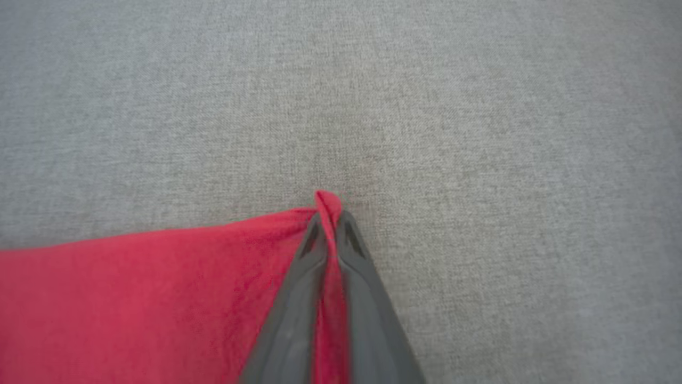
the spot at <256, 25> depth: 12.7 cm
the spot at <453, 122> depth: 11.2 cm
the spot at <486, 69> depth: 12.0 cm
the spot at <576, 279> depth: 9.6 cm
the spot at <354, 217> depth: 9.9 cm
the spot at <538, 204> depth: 10.3 cm
